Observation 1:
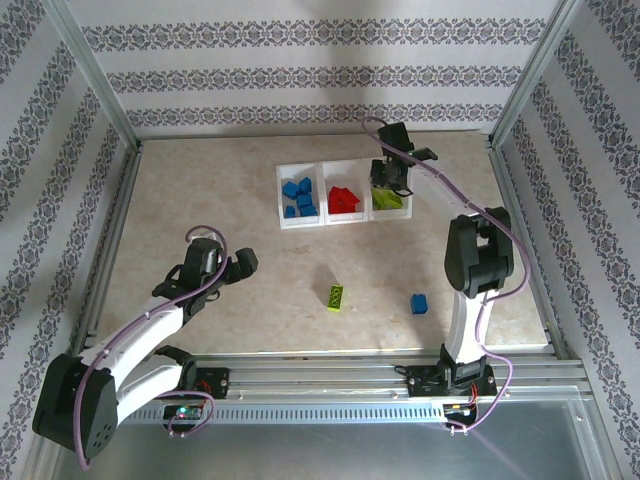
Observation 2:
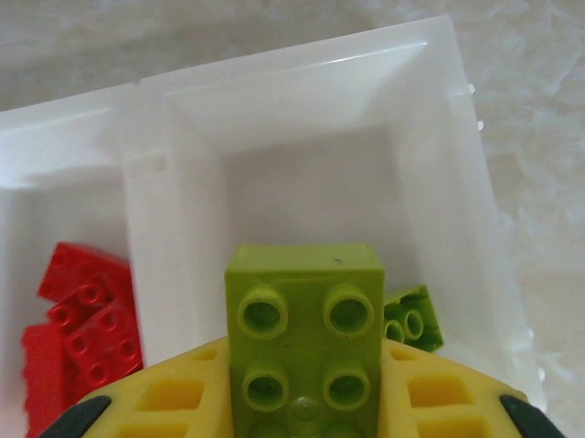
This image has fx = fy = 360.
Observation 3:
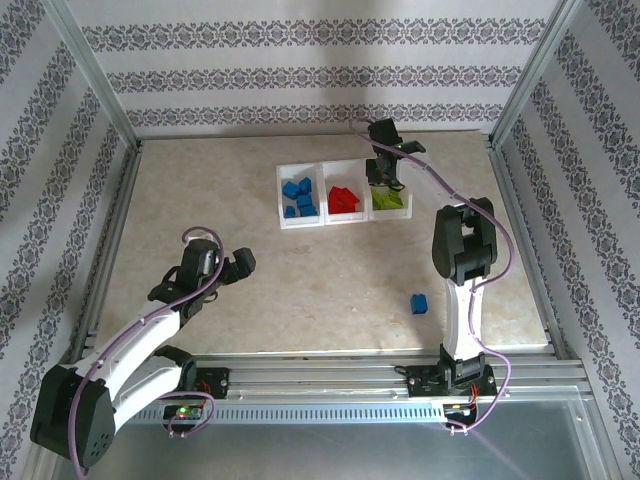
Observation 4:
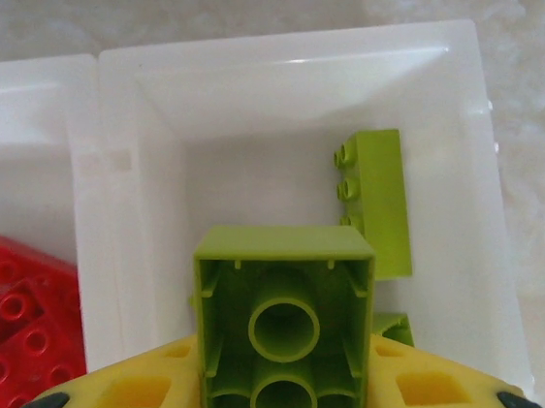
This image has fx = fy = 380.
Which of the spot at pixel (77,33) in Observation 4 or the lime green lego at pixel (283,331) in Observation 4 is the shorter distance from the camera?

The lime green lego at pixel (283,331) in Observation 4.

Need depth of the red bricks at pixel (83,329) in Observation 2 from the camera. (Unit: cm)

Around 16.4 centimeters.

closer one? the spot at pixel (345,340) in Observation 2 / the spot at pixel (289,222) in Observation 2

The spot at pixel (345,340) in Observation 2.

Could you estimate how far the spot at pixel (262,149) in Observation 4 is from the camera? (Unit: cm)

Around 19.6 centimeters.

